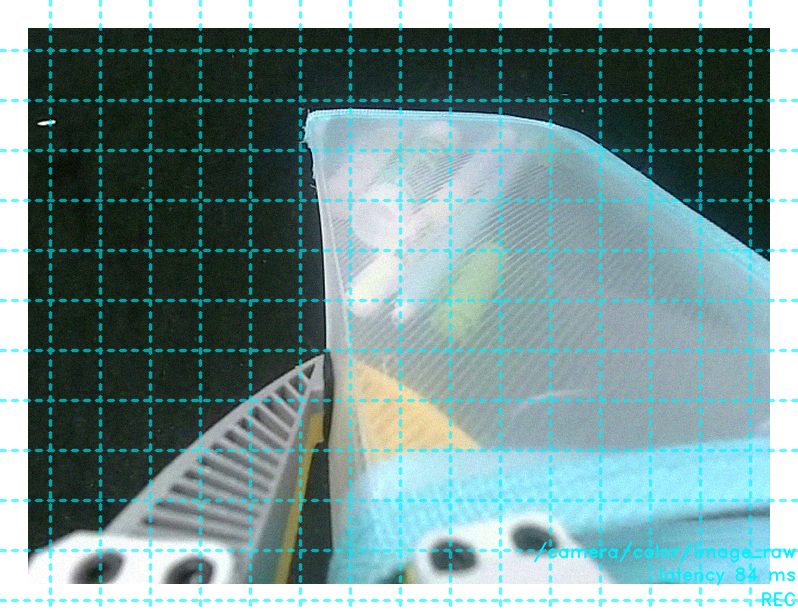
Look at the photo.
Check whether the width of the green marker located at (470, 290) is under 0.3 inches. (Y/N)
N
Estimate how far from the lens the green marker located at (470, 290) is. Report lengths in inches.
9.0 inches
